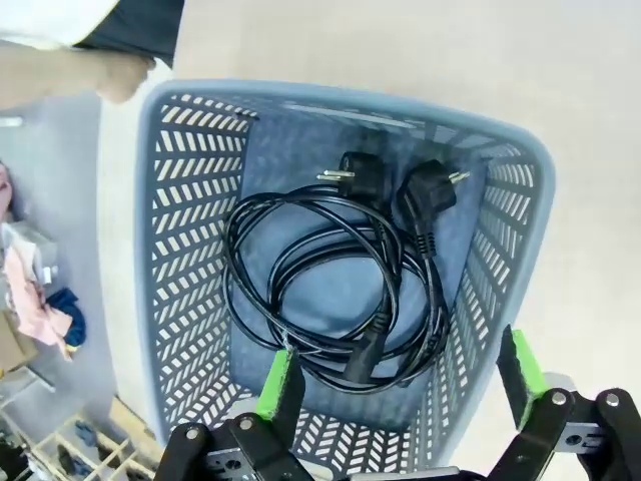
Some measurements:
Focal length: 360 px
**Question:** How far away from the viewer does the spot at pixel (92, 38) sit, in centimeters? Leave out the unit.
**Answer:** 31.3

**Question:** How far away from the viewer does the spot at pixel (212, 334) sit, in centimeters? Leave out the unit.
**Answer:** 32.7

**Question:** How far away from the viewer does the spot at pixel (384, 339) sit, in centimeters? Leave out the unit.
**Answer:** 29.0

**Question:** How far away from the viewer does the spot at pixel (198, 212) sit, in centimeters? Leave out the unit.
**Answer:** 26.4

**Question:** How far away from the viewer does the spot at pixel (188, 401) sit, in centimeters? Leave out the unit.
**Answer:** 30.5

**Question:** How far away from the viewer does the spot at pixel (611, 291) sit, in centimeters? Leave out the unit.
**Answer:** 24.4

